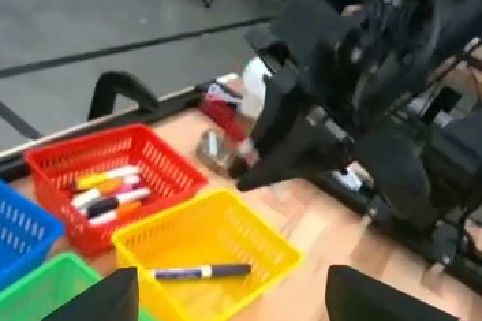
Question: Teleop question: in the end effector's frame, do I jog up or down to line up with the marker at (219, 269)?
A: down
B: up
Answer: A

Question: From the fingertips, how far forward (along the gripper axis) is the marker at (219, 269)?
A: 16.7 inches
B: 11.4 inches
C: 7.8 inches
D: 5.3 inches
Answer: B

